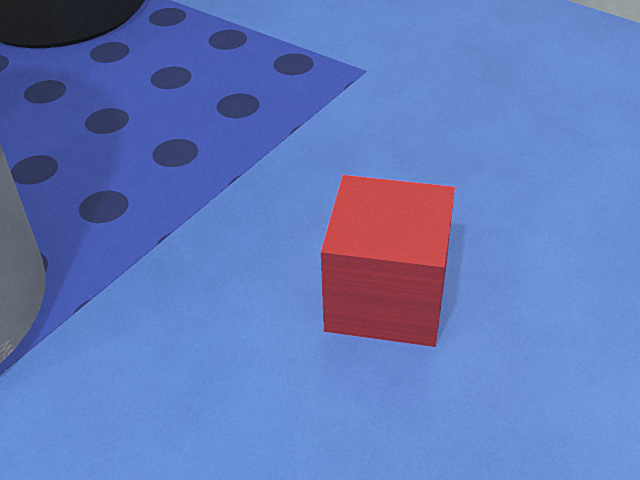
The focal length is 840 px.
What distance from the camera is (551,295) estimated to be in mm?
242

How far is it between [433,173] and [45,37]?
6.73 inches

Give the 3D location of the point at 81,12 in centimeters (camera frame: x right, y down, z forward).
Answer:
(-9.6, -9.2, 33.8)

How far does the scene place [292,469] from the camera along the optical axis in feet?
0.668

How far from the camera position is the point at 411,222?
22.0 cm

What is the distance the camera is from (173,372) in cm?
22.6

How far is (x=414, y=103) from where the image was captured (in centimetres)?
31.3

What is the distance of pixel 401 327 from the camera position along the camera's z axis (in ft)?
0.743

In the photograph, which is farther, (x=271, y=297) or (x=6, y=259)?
(x=271, y=297)

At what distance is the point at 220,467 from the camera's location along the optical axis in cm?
20.4

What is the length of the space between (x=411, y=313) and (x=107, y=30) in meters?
0.202

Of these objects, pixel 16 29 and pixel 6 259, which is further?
pixel 16 29

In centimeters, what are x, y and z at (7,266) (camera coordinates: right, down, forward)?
(-8.0, 0.7, 21.5)

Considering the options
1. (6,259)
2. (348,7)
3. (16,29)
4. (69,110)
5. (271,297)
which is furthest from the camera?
(348,7)

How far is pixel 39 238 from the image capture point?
0.265 m

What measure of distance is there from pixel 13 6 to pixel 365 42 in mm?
140

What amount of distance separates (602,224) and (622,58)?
0.100 metres
